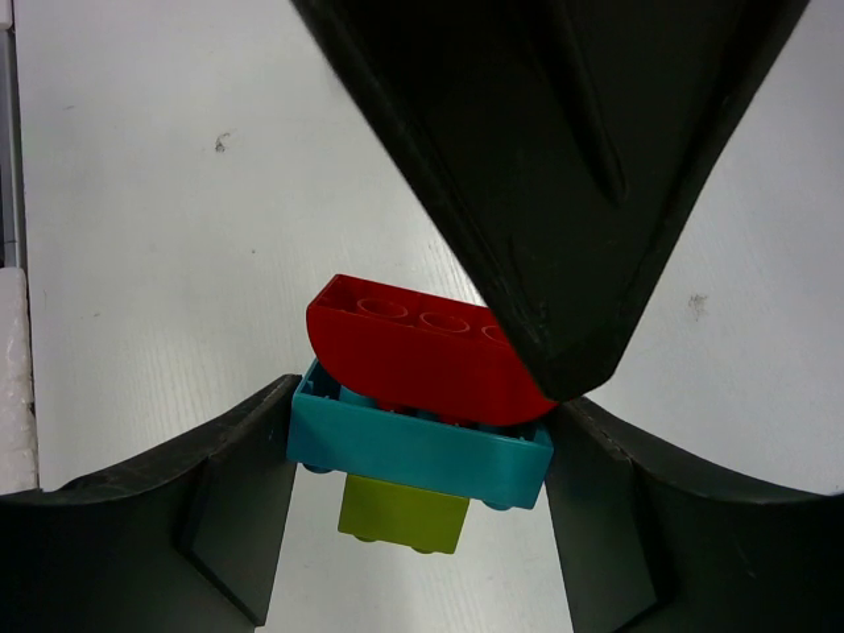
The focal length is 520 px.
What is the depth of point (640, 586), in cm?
7.4
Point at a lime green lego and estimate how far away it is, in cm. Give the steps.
Location: (420, 520)
Opposite edges: (342, 504), (460, 528)
Apparent size = √((460 - 342)² + (528 - 504)²) = 120 px
Physical size ≈ 3.1 cm
Depth = focal length · physical size / apparent size = 520 · 3.1 / 120 = 13.4 cm
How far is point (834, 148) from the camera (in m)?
0.396
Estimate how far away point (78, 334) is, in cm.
33.3
